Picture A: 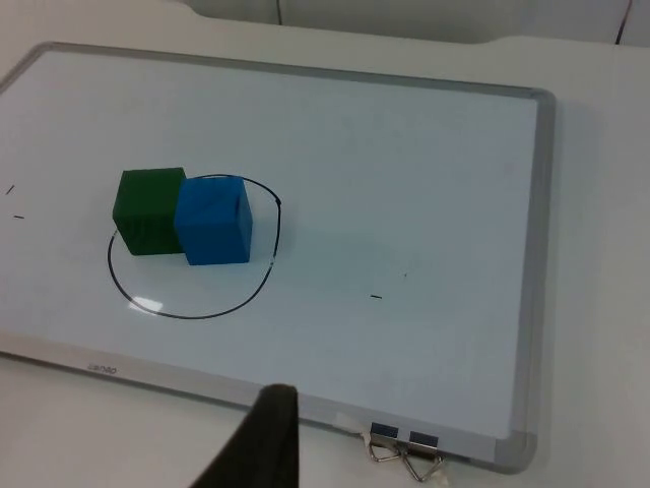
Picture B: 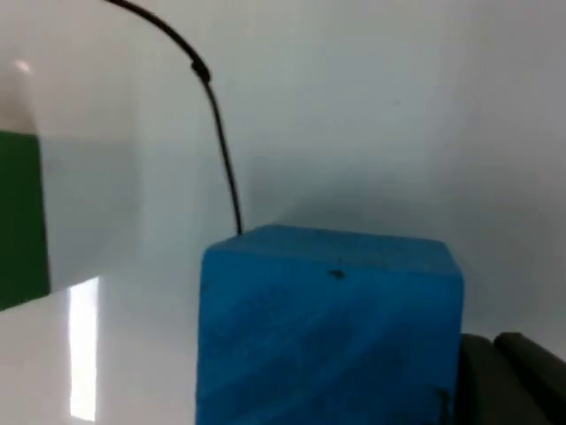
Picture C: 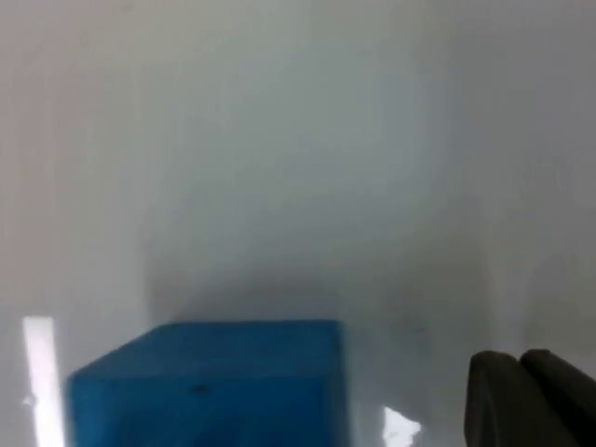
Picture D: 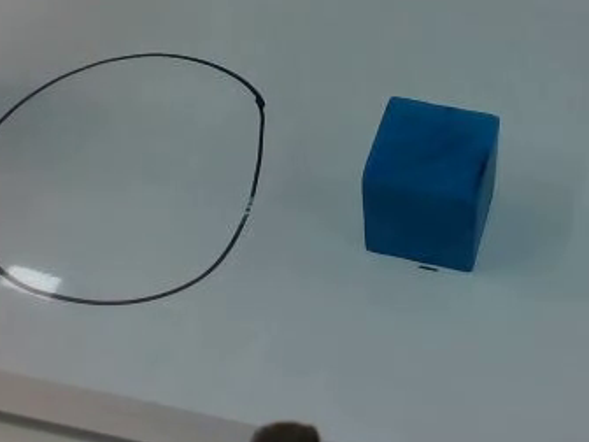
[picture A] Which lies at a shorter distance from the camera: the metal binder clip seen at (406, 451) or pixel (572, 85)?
the metal binder clip seen at (406, 451)
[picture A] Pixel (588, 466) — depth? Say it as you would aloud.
thirty-seven centimetres
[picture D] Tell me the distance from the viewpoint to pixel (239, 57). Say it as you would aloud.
fifty-five centimetres
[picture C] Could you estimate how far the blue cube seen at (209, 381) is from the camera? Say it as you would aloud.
ten centimetres
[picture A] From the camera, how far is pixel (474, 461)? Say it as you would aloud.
thirty-eight centimetres
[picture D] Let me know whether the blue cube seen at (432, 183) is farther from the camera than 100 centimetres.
no
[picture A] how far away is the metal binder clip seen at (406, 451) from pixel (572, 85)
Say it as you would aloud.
forty-two centimetres
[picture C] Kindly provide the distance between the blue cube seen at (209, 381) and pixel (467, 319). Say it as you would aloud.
seven centimetres
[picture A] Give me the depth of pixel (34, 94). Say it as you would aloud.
sixty-seven centimetres
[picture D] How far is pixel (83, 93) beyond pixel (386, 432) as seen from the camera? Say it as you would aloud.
fourteen centimetres
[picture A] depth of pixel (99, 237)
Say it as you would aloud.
fifty-two centimetres
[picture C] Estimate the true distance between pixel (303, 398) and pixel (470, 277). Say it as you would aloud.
six centimetres
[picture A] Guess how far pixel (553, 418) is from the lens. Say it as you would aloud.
thirty-nine centimetres
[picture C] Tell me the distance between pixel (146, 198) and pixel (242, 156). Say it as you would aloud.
three centimetres
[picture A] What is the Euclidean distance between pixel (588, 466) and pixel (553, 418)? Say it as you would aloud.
three centimetres
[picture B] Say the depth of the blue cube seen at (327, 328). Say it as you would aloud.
ten centimetres
